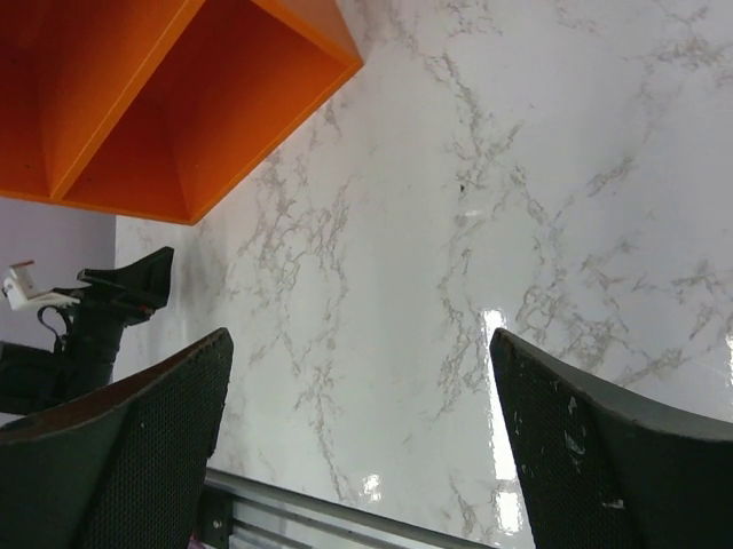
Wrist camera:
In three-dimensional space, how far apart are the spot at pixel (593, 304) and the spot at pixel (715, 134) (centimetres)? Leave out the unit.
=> 13.9
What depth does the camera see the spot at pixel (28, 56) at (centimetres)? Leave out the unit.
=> 55.7
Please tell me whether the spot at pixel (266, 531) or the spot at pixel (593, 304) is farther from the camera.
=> spot at pixel (266, 531)
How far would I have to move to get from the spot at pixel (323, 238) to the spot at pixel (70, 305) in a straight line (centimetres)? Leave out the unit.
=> 30.6
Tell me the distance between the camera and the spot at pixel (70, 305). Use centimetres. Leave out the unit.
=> 51.6
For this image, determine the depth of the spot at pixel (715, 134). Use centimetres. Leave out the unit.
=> 30.0
